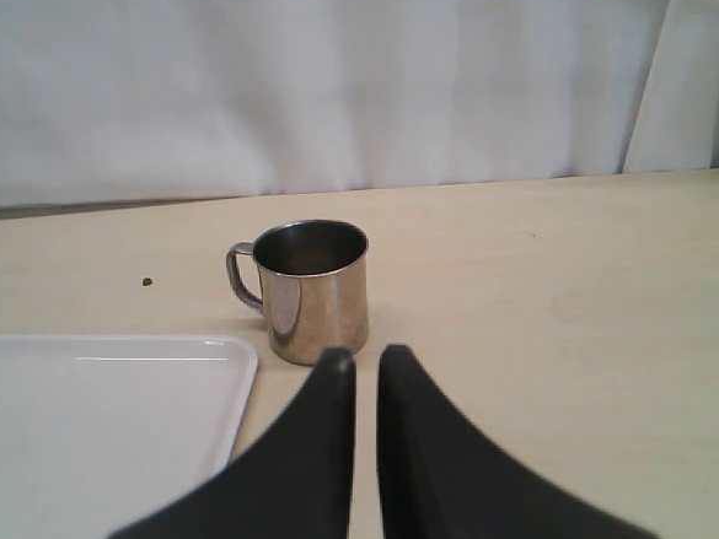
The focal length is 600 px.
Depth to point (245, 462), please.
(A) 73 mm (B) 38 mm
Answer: A
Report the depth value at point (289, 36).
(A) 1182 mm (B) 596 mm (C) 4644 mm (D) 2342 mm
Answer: B
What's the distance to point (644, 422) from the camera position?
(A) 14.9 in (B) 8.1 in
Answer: A
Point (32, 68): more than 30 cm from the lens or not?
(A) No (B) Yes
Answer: B
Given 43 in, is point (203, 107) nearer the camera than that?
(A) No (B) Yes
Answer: B
